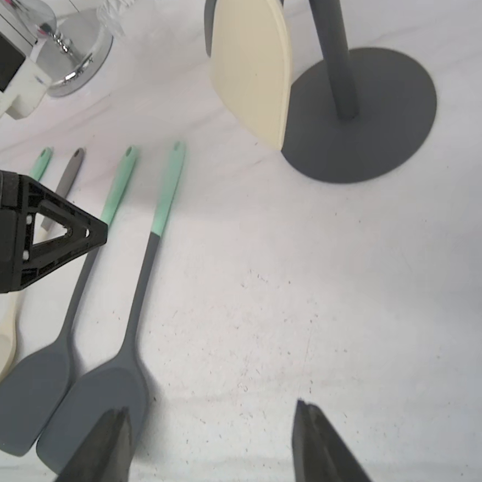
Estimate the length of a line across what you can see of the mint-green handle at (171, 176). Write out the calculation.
Physical size ≈ 10.8 cm
Opposite edges: (156, 234), (181, 141)
Size in pixels = √((181 − 156)² + (234 − 141)²) = 96 px
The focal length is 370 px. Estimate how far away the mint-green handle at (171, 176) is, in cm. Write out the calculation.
Distance from the camera = focal length × physical size ÷ size in pixels = 370 × 10.8 ÷ 96 = 41.6 cm
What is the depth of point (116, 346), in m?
0.366
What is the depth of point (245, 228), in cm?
35.2
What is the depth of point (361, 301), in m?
0.283
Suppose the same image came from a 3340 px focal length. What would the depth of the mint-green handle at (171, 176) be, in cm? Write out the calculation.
Distance from the camera = focal length × physical size ÷ size in pixels = 3340 × 10.8 ÷ 96 = 375.8 cm
